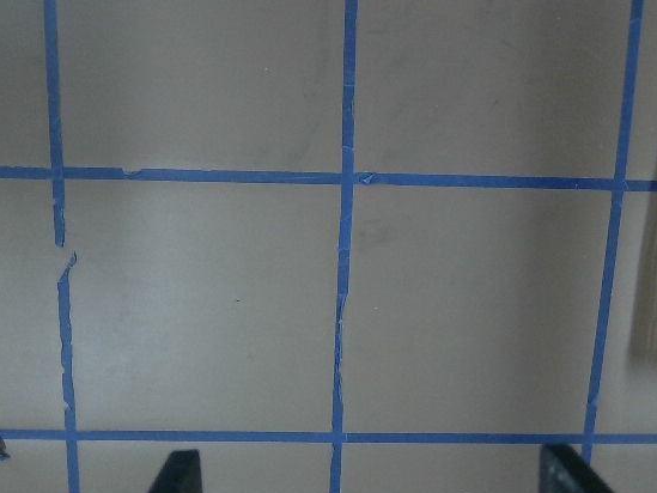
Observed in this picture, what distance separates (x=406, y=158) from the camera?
0.47 meters

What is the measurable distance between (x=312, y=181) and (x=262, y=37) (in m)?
0.12

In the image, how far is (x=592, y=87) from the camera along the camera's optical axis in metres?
0.47

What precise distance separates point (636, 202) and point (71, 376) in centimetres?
52.6

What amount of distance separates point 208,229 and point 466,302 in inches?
9.33

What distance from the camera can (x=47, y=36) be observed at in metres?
0.45

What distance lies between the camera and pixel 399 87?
1.524ft

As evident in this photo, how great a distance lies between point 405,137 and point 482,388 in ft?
0.79

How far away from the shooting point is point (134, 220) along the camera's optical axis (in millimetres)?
477

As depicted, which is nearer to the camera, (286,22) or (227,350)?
(286,22)

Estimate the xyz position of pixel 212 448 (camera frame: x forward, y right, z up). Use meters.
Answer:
(0.513, -0.108, -0.188)

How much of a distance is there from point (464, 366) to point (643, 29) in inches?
12.85

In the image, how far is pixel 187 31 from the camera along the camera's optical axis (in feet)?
1.49

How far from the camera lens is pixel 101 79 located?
1.499 ft

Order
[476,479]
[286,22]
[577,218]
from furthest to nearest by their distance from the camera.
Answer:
[476,479] > [577,218] > [286,22]

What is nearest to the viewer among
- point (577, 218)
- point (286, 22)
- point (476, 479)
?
point (286, 22)

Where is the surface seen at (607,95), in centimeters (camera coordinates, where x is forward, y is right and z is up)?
(47.0, 23.7, 12.9)

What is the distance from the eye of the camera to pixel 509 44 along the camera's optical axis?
0.46 meters

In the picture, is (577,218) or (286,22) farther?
(577,218)

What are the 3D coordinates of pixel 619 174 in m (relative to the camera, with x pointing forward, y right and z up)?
(0.482, 0.253, 0.063)

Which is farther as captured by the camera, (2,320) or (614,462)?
(614,462)

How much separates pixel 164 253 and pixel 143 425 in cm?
16.4

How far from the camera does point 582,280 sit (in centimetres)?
49.6
